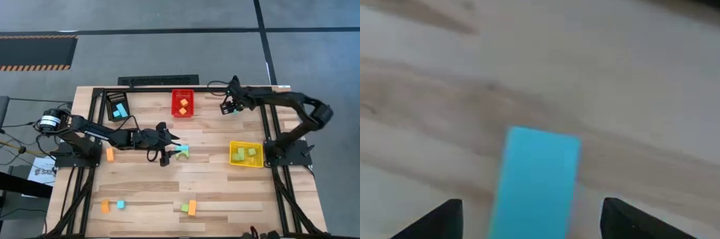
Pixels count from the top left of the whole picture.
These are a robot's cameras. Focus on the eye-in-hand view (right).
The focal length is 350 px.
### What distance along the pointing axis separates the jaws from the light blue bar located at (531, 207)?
23 millimeters

